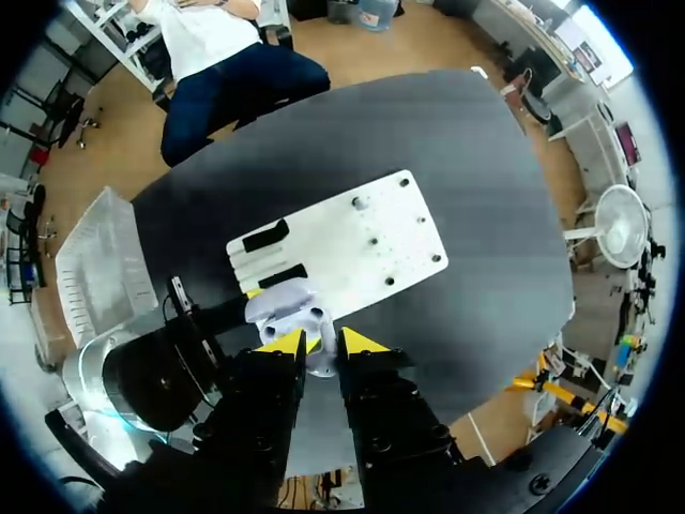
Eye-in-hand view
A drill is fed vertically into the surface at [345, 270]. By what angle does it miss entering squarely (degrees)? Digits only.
0
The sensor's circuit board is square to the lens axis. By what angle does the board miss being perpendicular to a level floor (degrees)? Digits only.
87
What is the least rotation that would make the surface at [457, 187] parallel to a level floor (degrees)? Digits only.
0
